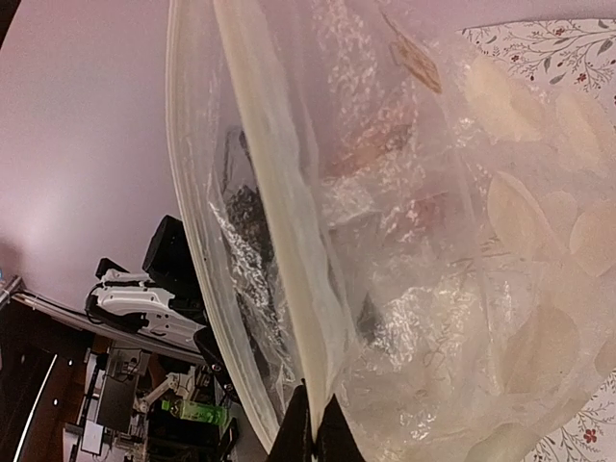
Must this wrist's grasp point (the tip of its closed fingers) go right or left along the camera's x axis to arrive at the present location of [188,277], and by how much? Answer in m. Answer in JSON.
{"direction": "left", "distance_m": 0.115}

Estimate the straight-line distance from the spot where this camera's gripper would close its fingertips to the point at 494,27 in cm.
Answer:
67.1

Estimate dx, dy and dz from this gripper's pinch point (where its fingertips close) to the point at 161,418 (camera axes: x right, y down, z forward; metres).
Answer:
(-1.676, 2.075, 2.930)

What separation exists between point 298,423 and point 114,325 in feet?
1.717

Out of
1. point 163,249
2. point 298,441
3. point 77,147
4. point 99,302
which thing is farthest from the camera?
point 77,147

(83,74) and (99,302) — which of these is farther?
(83,74)

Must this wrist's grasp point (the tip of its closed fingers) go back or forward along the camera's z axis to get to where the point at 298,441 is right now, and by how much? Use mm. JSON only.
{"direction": "back", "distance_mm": 30}

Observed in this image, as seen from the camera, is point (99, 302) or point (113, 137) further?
point (113, 137)

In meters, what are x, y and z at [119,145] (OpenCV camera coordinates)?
(-0.419, -0.184, 0.625)

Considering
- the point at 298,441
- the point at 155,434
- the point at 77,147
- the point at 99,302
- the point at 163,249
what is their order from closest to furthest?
the point at 298,441
the point at 163,249
the point at 99,302
the point at 77,147
the point at 155,434

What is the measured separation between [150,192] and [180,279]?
48.1 centimetres

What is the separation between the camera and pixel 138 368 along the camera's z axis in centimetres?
94.3

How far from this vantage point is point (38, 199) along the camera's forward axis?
0.605 meters

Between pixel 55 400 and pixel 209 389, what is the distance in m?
3.837

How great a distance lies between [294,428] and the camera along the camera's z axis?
0.223ft

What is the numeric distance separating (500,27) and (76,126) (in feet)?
2.925

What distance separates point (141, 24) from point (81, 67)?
6.48 inches

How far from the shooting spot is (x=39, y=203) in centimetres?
61.0

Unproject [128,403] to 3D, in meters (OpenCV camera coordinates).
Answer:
(-0.607, 0.583, 0.877)

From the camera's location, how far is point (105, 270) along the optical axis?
445 mm

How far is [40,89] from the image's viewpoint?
1.707 ft

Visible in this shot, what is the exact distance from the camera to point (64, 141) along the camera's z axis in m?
0.581

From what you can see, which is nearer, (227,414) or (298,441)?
(298,441)

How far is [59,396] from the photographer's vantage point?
316.4 cm

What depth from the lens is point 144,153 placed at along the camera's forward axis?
64.9 centimetres

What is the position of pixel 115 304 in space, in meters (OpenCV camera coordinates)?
(-0.283, 0.109, 0.412)

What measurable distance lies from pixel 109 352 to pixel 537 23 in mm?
1383
